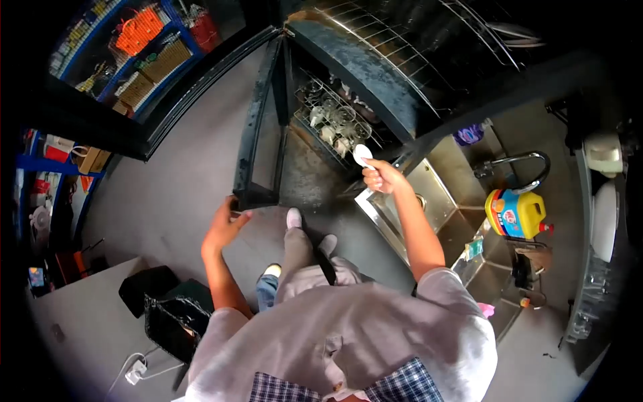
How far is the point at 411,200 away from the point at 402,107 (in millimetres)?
235

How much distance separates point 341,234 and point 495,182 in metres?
1.011

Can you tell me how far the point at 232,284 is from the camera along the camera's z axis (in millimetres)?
377

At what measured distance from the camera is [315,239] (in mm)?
1378

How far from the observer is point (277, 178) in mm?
1234

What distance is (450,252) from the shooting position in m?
0.757

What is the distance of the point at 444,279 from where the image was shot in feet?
1.057

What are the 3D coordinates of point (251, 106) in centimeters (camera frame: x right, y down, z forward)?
(-19.1, -24.0, 44.7)

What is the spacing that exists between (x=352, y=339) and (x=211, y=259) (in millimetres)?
307

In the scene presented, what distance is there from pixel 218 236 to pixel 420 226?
0.436 metres

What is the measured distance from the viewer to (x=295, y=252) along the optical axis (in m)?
0.844

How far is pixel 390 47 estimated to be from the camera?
1.536 ft

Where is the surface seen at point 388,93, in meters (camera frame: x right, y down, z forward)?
(0.152, -0.276, 0.450)

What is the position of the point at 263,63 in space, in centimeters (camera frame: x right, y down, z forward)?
(-17.6, -38.1, 44.8)

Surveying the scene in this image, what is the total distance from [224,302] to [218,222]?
173 millimetres

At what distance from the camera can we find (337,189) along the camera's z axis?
1354 millimetres

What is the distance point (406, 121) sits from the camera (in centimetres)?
45.6

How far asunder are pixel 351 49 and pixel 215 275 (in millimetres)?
642
